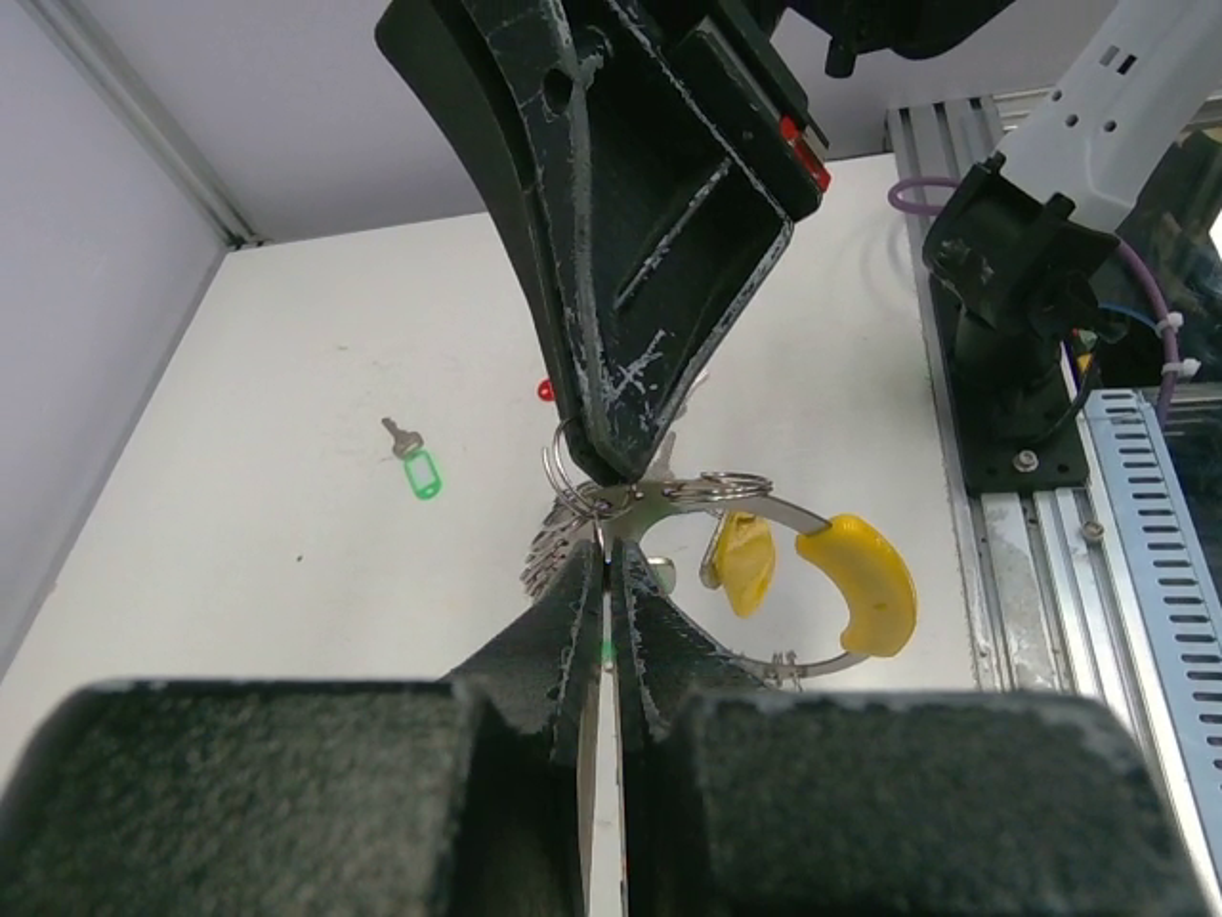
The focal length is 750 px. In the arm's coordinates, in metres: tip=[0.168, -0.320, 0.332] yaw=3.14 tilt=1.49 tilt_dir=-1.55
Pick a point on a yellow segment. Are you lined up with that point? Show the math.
Yellow segment: pixel (850, 553)
Going straight down, the gripper lands at: (763, 826)
Error right in the image ≈ 0.048 m
Error up in the image ≈ 0.014 m
Image right, in the arm's axes = (cos(yaw), sin(yaw)) = (cos(3.14), sin(3.14)) = (-1.000, 0.002)
Image up, in the arm's axes = (-sin(yaw), cos(yaw)) = (-0.002, -1.000)
Move = error right · image right + error up · image up = 0.048 · (-1.000, 0.002) + 0.014 · (-0.002, -1.000) = (-0.048, -0.014) m
Target = tip + move = (0.168, -0.320) + (-0.048, -0.014) = (0.120, -0.334) m
Length of the move = √((-0.048)² + (-0.014)²) = 0.050 m
Lined up (within 0.02 m)? 0.050 ≥ 0.02, so no
